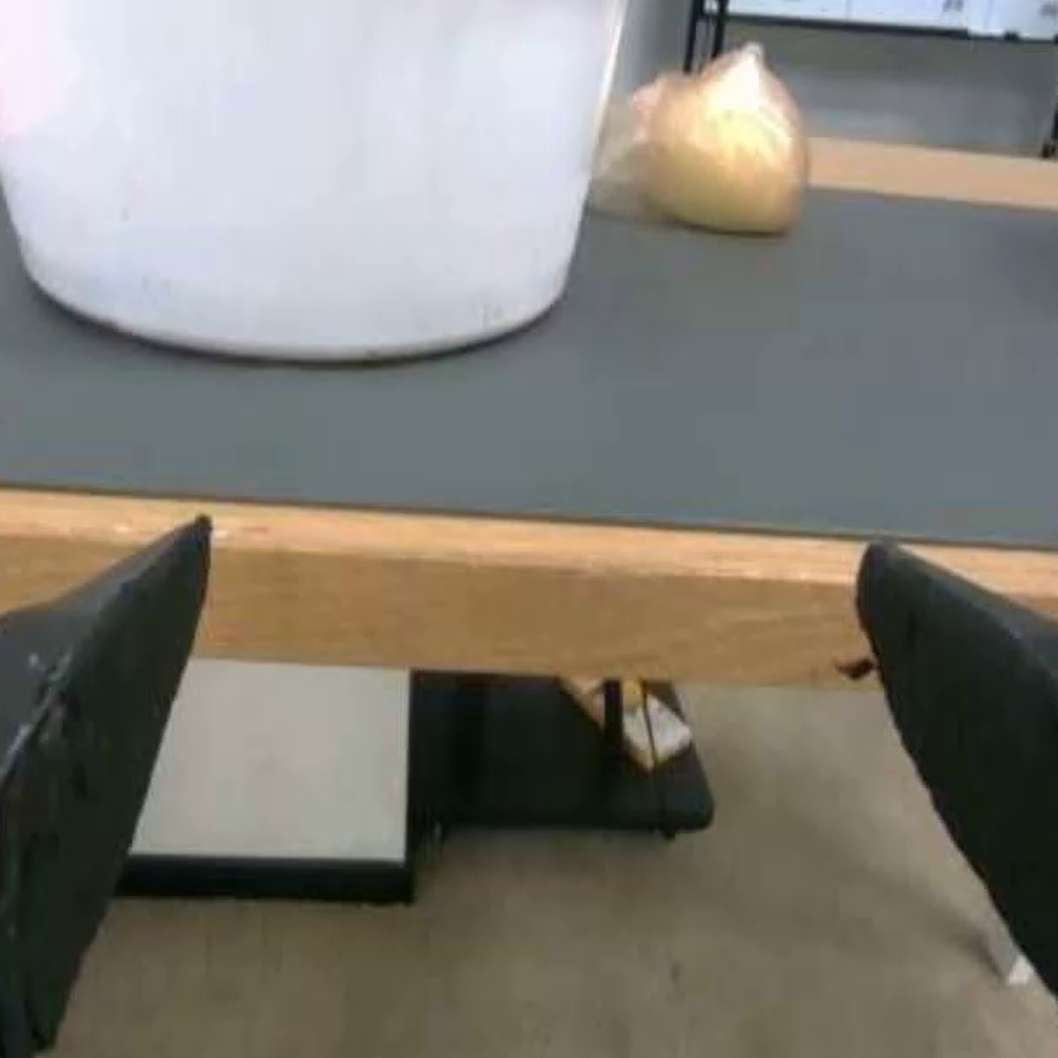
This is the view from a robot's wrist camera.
The distance between the camera and the bagged pale bun near 721,143 comes out to 0.39 metres.
The bagged pale bun near 721,143 is roughly 0.08 metres across.
